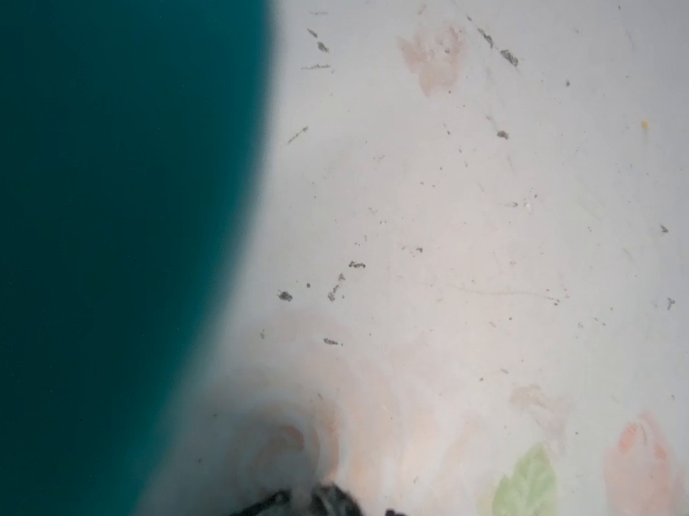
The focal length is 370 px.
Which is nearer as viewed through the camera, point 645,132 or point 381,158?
point 381,158

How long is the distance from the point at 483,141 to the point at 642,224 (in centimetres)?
8.0

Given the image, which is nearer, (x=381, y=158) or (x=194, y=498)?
(x=194, y=498)

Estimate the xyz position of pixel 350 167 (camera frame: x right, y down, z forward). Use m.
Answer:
(0.002, -0.026, 0.123)

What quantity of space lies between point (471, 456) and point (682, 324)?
114 mm

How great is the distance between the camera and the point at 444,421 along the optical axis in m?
0.12

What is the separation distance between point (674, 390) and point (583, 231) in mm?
74

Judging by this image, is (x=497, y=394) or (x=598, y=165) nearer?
(x=497, y=394)

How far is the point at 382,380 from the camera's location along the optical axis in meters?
0.11

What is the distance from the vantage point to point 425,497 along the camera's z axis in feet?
0.35

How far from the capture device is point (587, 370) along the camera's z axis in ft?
0.44

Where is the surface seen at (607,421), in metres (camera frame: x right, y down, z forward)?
(0.099, 0.058, 0.132)

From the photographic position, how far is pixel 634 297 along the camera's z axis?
0.15m

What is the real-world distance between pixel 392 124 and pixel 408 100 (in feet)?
0.03

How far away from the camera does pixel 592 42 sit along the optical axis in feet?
0.54

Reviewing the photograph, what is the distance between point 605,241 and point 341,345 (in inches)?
4.53

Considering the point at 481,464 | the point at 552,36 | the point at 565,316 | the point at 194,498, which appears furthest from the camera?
the point at 552,36

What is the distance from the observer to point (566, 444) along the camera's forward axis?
125 mm

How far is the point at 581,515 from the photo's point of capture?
122 mm

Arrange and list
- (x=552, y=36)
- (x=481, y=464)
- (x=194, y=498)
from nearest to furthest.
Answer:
(x=194, y=498)
(x=481, y=464)
(x=552, y=36)

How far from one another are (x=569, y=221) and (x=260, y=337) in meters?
0.12

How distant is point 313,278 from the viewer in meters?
0.11

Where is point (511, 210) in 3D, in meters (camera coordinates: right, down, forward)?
(0.061, -0.015, 0.137)
